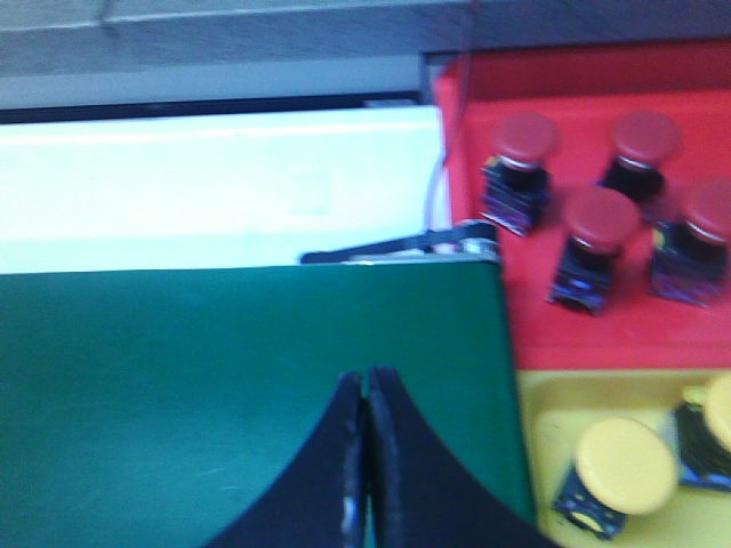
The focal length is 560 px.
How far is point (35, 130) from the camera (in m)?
0.487
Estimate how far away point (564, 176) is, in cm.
40.4
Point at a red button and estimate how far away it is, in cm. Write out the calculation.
Pixel: (600, 216)
Edge pixels: (573, 194), (626, 238)
Span in the image = √((626 - 573)² + (238 - 194)²) = 69 px
True span ≈ 3.5 cm
Depth = focal length × true span / span in the image = 560 × 3.5 / 69 = 28.4 cm
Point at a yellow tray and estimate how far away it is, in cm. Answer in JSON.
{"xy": [562, 400], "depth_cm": 31.2}
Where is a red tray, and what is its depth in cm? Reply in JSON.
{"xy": [583, 88], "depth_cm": 43.5}
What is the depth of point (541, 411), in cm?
31.5
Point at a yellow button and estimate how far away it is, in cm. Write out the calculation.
Pixel: (625, 465)
Edge pixels: (595, 496), (656, 435)
Span in the image = √((656 - 595)² + (496 - 435)²) = 86 px
True span ≈ 3.6 cm
Depth = focal length × true span / span in the image = 560 × 3.6 / 86 = 23.4 cm
